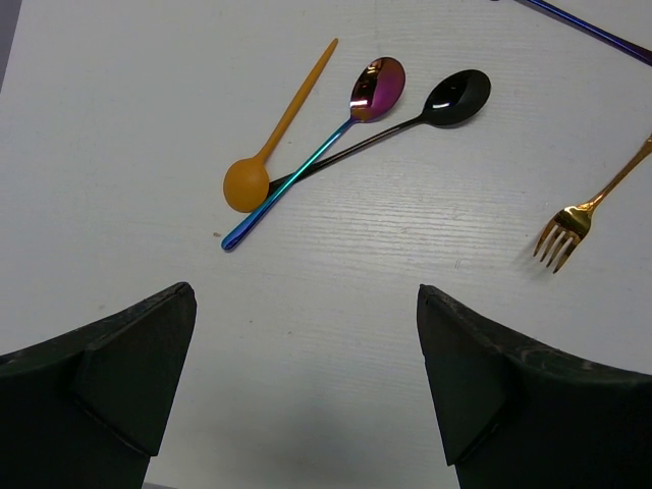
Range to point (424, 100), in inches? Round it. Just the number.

13

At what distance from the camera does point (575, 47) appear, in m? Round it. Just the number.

0.33

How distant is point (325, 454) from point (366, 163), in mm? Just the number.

234

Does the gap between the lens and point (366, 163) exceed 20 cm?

Yes

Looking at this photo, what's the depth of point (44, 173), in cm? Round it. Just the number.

38

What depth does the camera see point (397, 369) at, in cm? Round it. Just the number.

31

